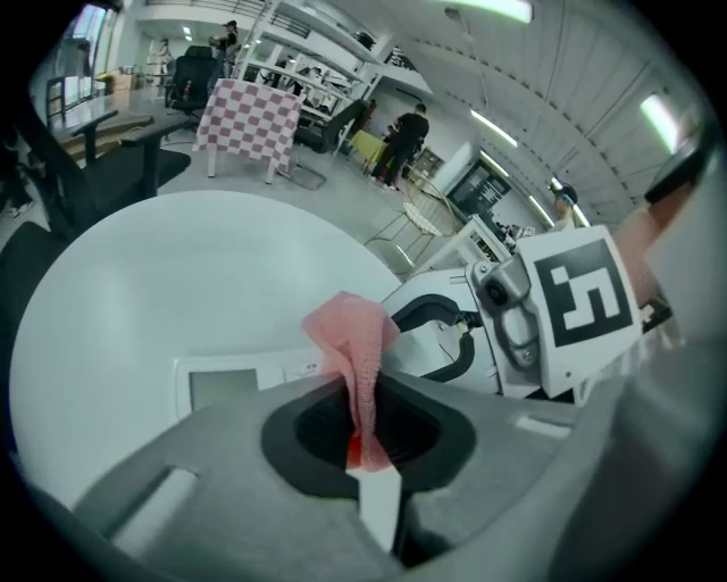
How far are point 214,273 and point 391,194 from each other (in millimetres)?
3179

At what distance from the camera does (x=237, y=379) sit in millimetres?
87

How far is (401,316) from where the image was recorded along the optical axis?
0.132 metres

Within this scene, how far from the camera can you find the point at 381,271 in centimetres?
26.1

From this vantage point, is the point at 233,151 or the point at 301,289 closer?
the point at 301,289

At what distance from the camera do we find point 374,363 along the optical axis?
0.305ft

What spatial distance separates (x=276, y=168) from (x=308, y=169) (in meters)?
0.760

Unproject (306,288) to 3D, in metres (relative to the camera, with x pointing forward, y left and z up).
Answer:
(0.179, 0.060, -0.002)

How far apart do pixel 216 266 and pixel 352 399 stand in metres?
0.166

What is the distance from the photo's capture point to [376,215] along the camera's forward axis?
2.012 meters

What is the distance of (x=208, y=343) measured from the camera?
100 millimetres

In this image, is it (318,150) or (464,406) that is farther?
(318,150)

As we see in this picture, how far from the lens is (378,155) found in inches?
104.64

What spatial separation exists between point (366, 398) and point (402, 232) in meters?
2.138

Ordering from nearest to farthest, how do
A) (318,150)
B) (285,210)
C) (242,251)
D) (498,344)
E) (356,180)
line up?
(498,344) < (242,251) < (285,210) < (318,150) < (356,180)

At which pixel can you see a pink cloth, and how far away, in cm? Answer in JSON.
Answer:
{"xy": [353, 334], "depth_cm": 9.6}

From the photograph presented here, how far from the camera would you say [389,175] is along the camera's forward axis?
9.196ft

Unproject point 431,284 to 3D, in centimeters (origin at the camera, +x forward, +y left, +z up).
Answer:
(12.7, -5.3, 0.1)

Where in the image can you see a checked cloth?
[251,119]
